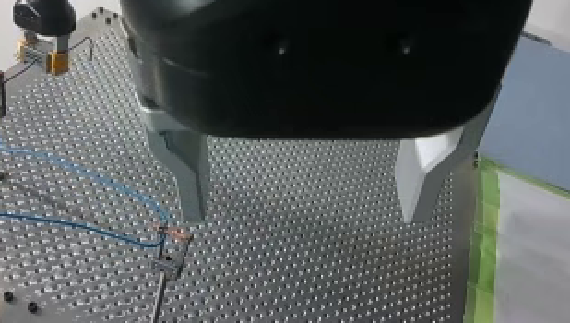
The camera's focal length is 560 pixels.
The distance from the camera to the point at (353, 240) is 83.1 centimeters.
The distance between the lens and the point at (41, 119) is 83.8 centimeters.
Comparing the point at (517, 207) with the point at (65, 224), the nearer to the camera is the point at (65, 224).
The distance between the lens and the point at (148, 178) is 80.8 centimeters.
The picture puts the point at (511, 141) at a depth of 120.5 centimeters.
Looking through the camera, the point at (87, 288) is about 64.3 centimeters away.
Taking depth into account, the point at (87, 288) and the point at (353, 240) are 38.1 centimeters apart.
